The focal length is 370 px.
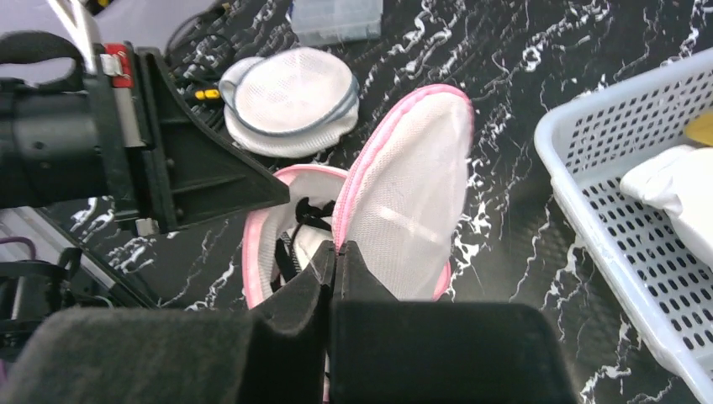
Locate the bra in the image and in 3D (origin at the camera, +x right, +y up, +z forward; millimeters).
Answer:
(294, 227), at (-48, -17, 280)

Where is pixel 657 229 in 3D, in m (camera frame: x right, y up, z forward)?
(0.299, -0.023, 0.359)

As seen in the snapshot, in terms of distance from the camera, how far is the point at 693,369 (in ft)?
0.742

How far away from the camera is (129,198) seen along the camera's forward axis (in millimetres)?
184

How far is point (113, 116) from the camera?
0.566ft

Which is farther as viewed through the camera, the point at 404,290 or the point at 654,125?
the point at 654,125

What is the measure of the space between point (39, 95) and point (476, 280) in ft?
1.207

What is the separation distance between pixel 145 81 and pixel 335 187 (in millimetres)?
133

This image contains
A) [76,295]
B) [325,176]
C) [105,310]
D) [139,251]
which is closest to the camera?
[105,310]

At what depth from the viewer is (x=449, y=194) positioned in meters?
0.169

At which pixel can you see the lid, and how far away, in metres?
[412, 202], 0.156 metres

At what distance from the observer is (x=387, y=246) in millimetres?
153

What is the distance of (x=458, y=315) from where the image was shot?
3.3 cm

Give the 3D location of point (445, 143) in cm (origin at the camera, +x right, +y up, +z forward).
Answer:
(3.9, 2.7, 16.0)

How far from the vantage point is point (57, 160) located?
175 millimetres

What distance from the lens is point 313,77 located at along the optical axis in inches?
19.40

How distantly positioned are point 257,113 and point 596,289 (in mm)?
426

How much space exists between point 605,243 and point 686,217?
9.5 centimetres

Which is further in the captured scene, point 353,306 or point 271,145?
point 271,145
